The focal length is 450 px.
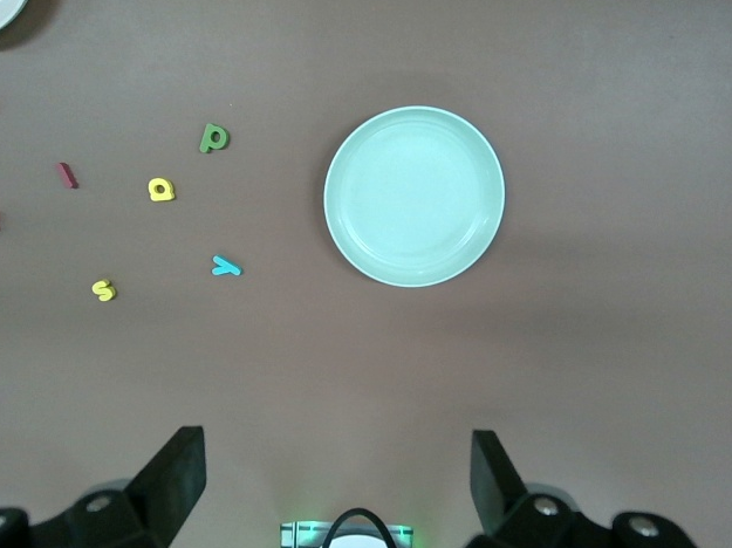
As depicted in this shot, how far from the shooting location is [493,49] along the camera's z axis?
47.3 centimetres

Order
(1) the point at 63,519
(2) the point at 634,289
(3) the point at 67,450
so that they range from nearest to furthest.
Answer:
(1) the point at 63,519 → (2) the point at 634,289 → (3) the point at 67,450

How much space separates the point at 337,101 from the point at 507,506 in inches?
17.82

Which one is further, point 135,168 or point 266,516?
point 266,516

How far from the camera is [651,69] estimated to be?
48.1 centimetres

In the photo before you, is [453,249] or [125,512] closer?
[125,512]

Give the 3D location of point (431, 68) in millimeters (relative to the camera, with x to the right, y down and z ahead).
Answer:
(70, -218, 478)

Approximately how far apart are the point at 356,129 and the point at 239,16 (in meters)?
0.16

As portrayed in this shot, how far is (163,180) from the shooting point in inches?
19.94

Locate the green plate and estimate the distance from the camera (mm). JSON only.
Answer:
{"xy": [415, 194], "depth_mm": 515}

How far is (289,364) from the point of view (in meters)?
0.59

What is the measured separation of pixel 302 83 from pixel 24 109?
0.30m

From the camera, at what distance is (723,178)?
51.7 cm

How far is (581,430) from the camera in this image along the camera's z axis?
2.042ft

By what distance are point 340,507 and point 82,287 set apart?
0.46 m

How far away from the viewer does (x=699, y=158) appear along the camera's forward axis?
1.672 feet

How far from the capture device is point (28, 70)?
47.4 centimetres

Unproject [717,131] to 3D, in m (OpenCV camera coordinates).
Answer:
(0.396, -0.161, 0.501)
